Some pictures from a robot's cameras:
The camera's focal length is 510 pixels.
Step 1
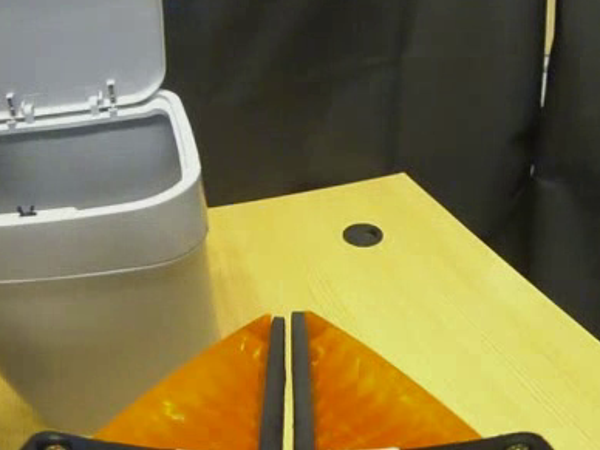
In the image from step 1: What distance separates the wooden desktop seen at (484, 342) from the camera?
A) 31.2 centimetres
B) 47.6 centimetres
B) 47.6 centimetres
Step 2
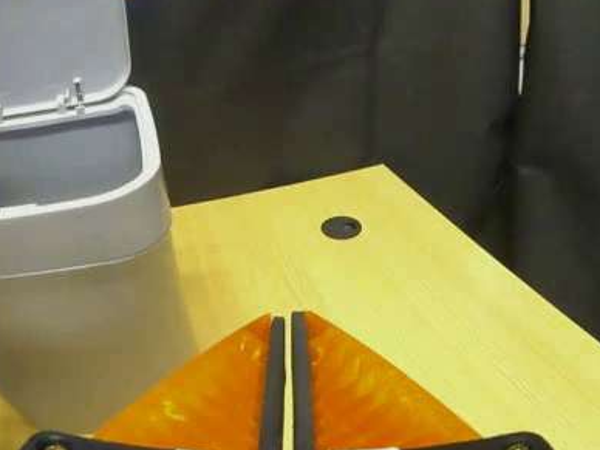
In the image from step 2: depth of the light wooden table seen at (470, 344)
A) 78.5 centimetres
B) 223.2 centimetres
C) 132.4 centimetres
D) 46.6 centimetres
D) 46.6 centimetres
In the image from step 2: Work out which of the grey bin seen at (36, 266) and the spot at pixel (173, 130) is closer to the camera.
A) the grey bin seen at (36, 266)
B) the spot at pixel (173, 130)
A) the grey bin seen at (36, 266)
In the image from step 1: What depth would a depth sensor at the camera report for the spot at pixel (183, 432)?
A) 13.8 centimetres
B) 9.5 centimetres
B) 9.5 centimetres
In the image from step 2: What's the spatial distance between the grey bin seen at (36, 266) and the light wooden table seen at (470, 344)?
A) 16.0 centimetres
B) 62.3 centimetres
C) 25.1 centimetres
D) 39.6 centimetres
D) 39.6 centimetres
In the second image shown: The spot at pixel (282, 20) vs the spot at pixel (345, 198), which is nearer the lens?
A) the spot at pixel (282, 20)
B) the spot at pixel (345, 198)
A) the spot at pixel (282, 20)
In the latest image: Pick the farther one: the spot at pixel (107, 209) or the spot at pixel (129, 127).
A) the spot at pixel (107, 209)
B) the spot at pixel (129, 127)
B) the spot at pixel (129, 127)
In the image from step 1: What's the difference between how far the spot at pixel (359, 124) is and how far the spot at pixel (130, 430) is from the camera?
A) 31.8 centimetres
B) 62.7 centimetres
B) 62.7 centimetres
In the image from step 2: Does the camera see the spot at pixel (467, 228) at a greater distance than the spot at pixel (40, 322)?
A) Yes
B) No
A) Yes
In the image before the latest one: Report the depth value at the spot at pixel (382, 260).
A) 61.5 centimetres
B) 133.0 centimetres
A) 61.5 centimetres
